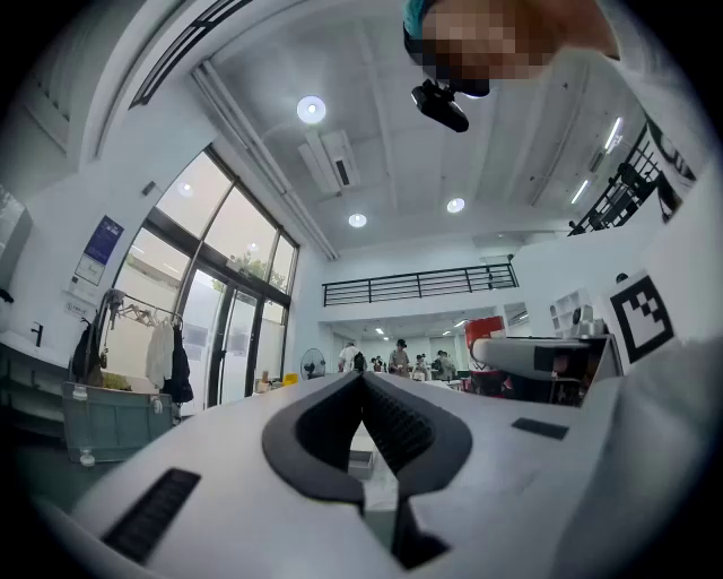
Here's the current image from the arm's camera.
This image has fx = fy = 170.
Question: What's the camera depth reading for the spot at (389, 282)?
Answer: It's roughly 5.22 m from the lens.

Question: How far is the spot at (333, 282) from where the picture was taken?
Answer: Somewhere near 5.70 m.

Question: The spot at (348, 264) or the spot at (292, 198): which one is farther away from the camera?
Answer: The more distant is the spot at (348, 264).

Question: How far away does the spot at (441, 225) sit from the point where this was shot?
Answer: Somewhere near 5.40 m.

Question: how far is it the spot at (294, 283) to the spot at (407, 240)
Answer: Roughly 3.94 m.

